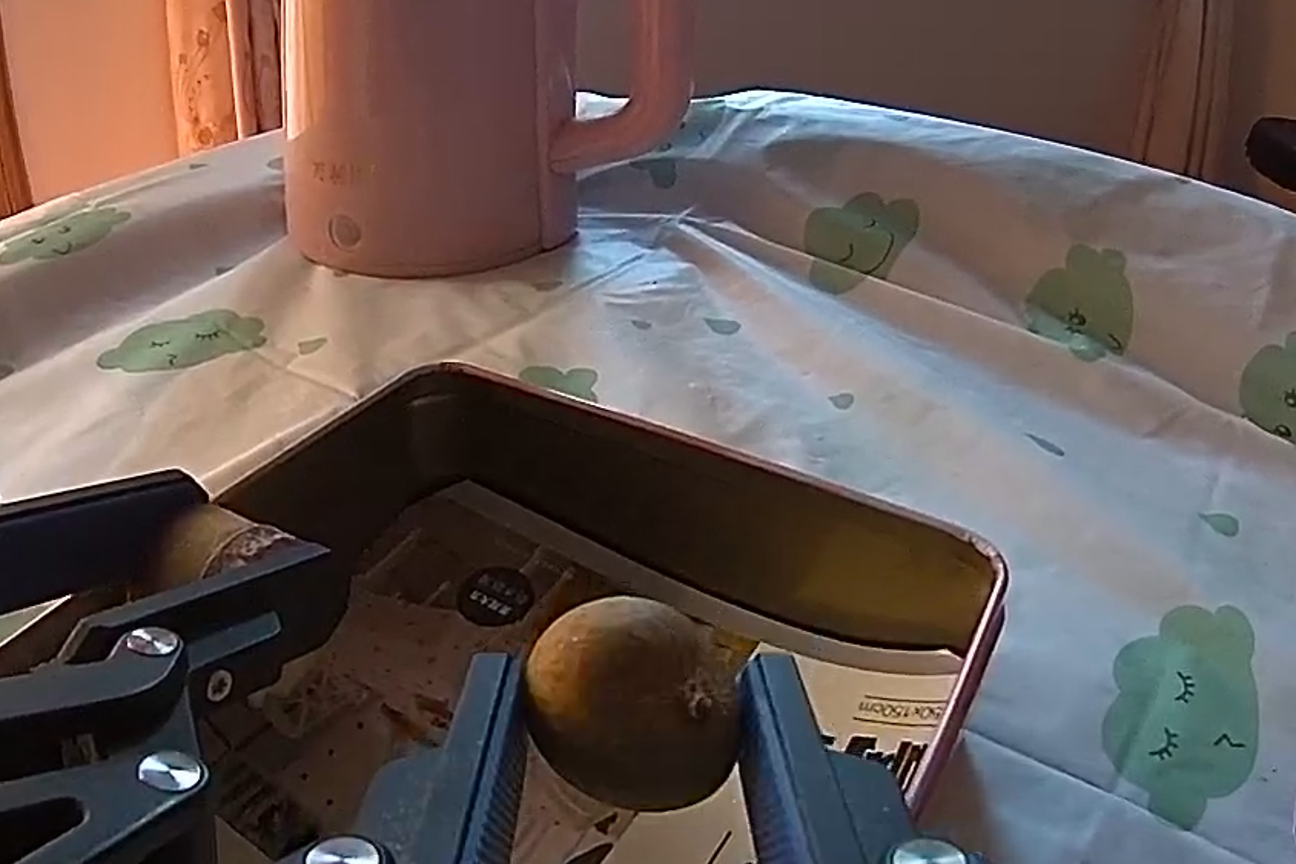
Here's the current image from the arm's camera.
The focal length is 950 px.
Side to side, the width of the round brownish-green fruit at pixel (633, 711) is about 2.5 centimetres.
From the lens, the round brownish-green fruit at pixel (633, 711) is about 10.7 centimetres away.
